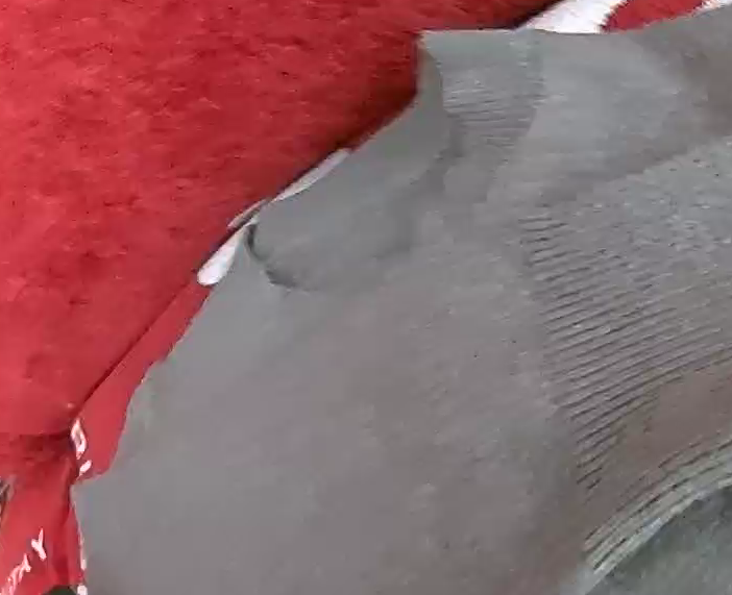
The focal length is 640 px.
(1) Estimate depth: pixel <516, 293>. (Unit: millimeters) Reply in plain English.
Solution: In this image, the depth of pixel <516, 293> is roughly 160mm.
(2) Does pixel <351, 284> appear closer to the camera than pixel <607, 548> in this picture? Return a boolean.
Solution: False
(3) If I'm looking through this camera, how far away is pixel <486, 542>? (Unit: millimeters) Reply in plain English.
Solution: In this image, the depth of pixel <486, 542> is roughly 142mm.
(4) I'm trying to figure out if pixel <237, 259> or pixel <270, 62> is closer to the camera. Which? Reply in plain English.
Solution: Of pixel <237, 259> and pixel <270, 62>, the one in front from the camera's view is pixel <270, 62>.
(5) Camera-to-pixel <459, 515> range? (Unit: millimeters) Reply in plain English.
Solution: From the lens, pixel <459, 515> is about 151mm away.
(6) Estimate, in the real 3D scene, the distance from pixel <516, 293> to pixel <237, 259>. (Unit: millimeters) Reply in plain English.
Solution: A string stretched from pixel <516, 293> to pixel <237, 259> would measure 163mm.
